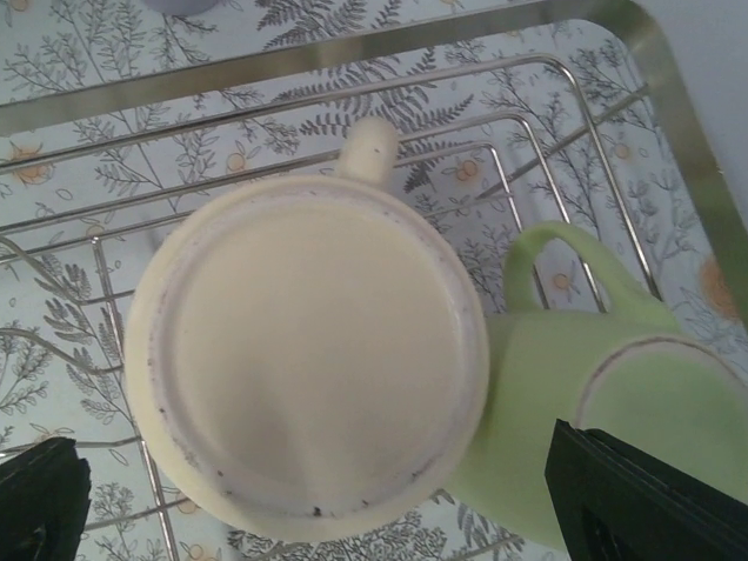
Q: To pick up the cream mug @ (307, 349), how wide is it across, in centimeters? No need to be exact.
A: 10 centimeters.
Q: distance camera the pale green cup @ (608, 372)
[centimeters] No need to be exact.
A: 13 centimeters.
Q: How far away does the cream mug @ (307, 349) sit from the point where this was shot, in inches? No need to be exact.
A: 5 inches.
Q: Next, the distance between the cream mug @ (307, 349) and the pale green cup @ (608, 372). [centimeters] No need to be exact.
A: 8 centimeters.
